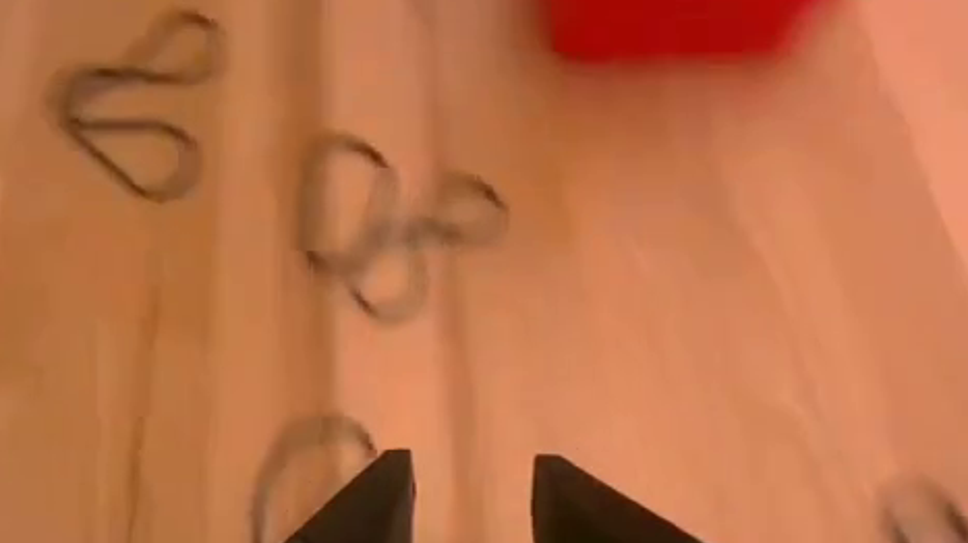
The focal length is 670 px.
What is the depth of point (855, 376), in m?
0.233
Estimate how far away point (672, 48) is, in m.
0.282
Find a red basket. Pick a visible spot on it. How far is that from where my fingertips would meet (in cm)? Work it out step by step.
Where the fingertips would meet: pixel (481, 478), depth ≈ 10.9 cm
Red basket: pixel (680, 17), depth ≈ 26.8 cm
Forward = object depth - fingertip depth = 26.8 - 10.9 = 15.9 cm
Right of the fingertips ≈ 9.6 cm
Down from the fingertips ≈ -15.8 cm
Distance = √(forward² + right² + down²) = √(15.9² + 9.6² + (-15.8)²) = 24.4 cm
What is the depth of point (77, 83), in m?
0.292
